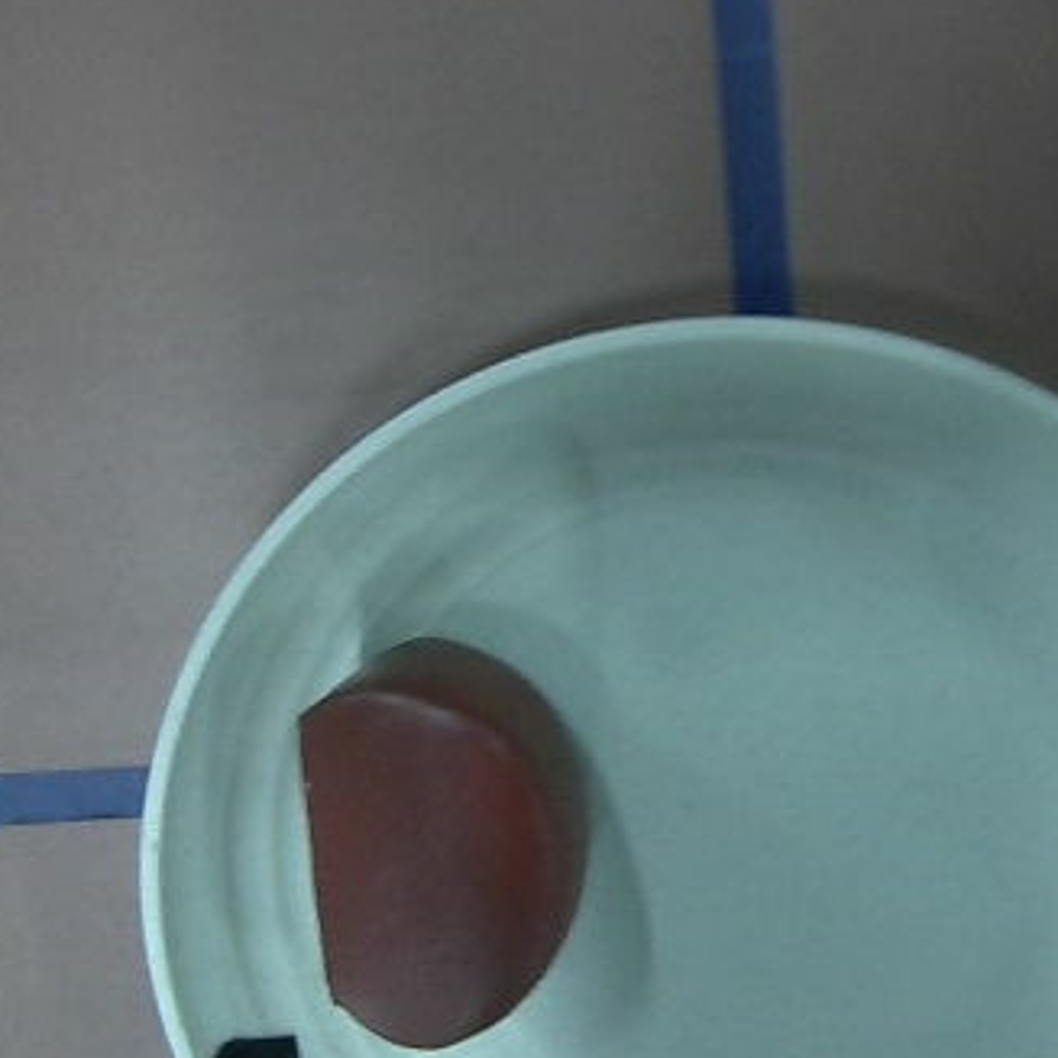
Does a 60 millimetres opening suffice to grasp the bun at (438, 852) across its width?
yes

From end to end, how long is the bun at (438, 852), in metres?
0.062 metres

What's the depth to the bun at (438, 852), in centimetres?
22.4 centimetres

